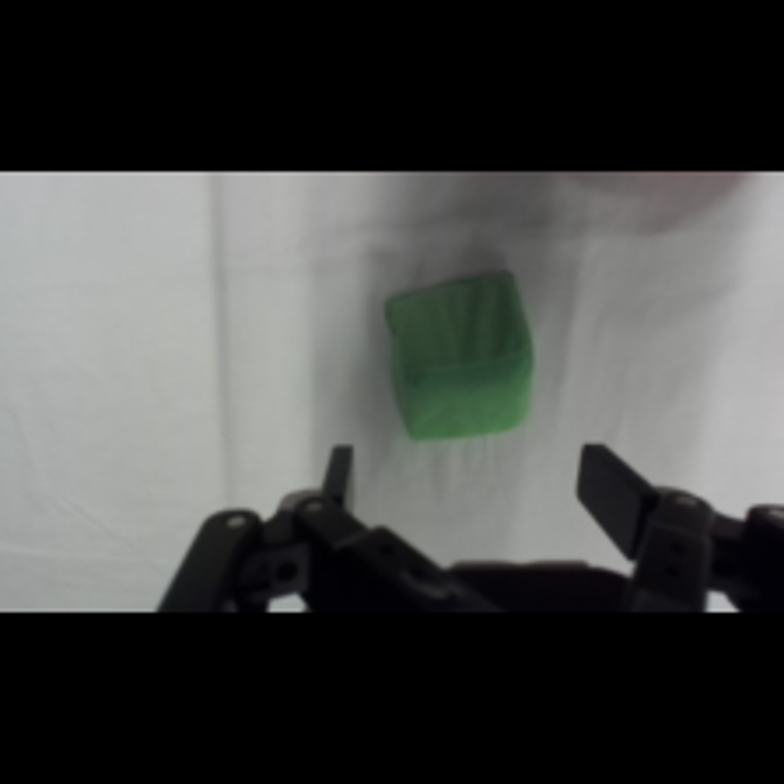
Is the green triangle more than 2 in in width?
Yes
